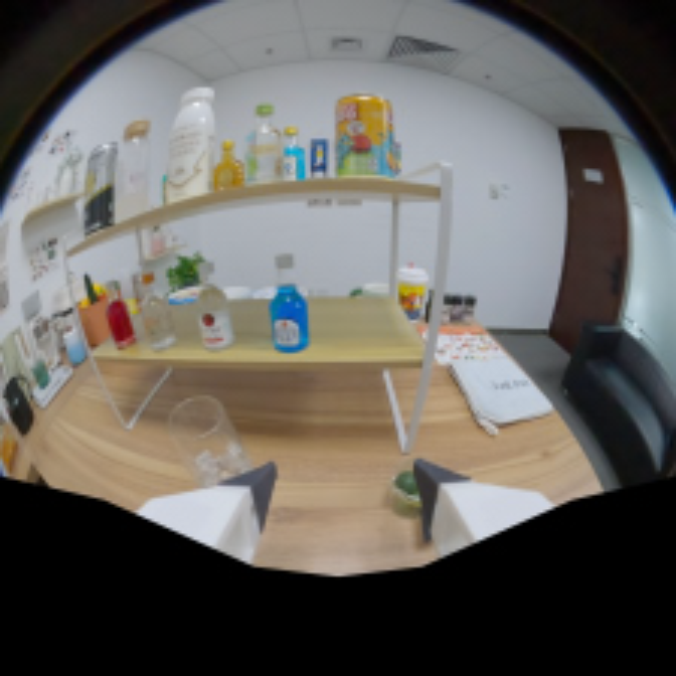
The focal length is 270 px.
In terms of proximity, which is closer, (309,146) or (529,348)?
(309,146)

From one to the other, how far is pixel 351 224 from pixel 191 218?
4.160ft

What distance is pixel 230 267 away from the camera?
1.995m

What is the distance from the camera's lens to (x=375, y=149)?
0.179m

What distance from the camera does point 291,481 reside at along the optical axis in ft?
0.983

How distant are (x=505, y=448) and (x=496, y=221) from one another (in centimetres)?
220.3

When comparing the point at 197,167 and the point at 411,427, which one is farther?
the point at 411,427

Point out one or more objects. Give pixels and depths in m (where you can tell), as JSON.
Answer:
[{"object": "empty clear glass", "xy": [206, 439]}, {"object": "red label", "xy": [215, 321], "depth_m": 0.263}, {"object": "two-tier white-framed shelf", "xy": [303, 194]}, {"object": "yellow tin", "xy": [363, 137], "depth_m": 0.174}, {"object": "dark chair", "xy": [623, 396]}, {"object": "white booklet", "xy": [502, 390], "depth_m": 0.419}]

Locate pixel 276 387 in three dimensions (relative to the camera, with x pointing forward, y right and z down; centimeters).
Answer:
(47.3, -11.5, 8.9)

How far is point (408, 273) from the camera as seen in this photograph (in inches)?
26.46

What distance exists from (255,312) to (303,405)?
0.174 meters

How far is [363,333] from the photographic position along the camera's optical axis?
0.316m

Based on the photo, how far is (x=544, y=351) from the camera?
1.974 metres

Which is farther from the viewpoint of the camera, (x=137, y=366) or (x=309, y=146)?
(x=309, y=146)

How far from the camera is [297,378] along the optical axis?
499 millimetres

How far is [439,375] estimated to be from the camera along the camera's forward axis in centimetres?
50.4

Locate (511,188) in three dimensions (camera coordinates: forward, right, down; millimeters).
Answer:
(1648, 1538, -1345)

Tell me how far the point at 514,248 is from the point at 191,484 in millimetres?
2646
